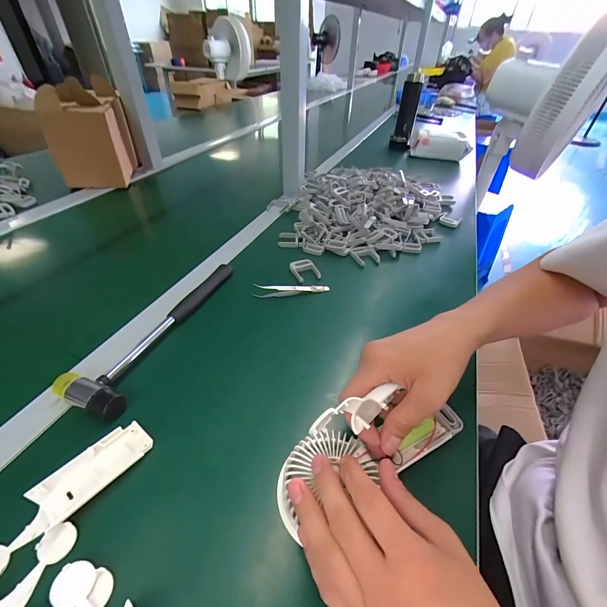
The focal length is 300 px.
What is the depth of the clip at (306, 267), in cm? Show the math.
Endpoints: (291, 273), (317, 268)
Actual span ≈ 4.3 cm
Span in the image = √((317 − 291)² + (273 − 268)²) = 26 px
Distance from the camera = focal length × actual span / span in the image = 300 × 4.3 / 26 = 49.6 cm
